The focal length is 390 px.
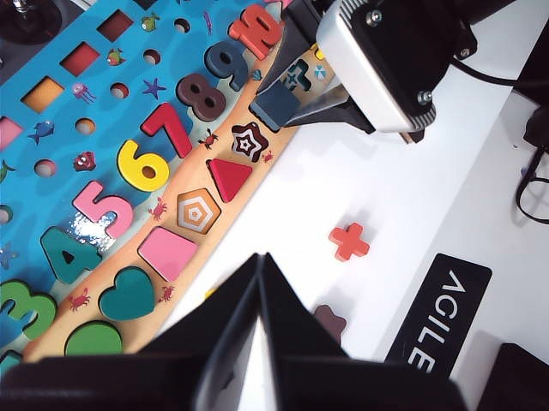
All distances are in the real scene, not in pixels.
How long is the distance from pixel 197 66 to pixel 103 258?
0.573ft

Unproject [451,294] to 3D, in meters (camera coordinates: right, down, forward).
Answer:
(0.184, 0.096, 0.424)

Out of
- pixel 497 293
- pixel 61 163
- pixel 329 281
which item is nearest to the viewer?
pixel 61 163

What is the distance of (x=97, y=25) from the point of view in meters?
0.301

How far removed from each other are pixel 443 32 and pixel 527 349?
386mm

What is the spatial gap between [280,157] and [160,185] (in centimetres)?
11.5

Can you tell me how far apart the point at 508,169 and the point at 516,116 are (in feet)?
0.266

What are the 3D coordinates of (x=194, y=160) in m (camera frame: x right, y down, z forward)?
(-0.072, -0.038, 0.322)

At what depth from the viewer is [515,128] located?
0.511 meters

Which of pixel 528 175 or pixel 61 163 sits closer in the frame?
pixel 61 163

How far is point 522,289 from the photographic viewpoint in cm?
45.1

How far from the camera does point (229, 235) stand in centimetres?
33.0

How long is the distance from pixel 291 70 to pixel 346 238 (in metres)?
0.172

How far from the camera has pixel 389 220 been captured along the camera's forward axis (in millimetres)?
377

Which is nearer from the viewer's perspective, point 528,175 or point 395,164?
point 395,164

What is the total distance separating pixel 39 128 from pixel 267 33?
0.209m

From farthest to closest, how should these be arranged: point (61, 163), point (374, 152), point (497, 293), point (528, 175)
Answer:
point (528, 175)
point (497, 293)
point (374, 152)
point (61, 163)

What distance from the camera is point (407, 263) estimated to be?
14.48 inches

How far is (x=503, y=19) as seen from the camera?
19.79 inches

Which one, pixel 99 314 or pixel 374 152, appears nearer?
pixel 99 314

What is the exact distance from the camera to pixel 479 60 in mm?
469

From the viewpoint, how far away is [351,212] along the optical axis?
369 mm

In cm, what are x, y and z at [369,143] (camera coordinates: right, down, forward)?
(8.9, -6.4, 39.7)
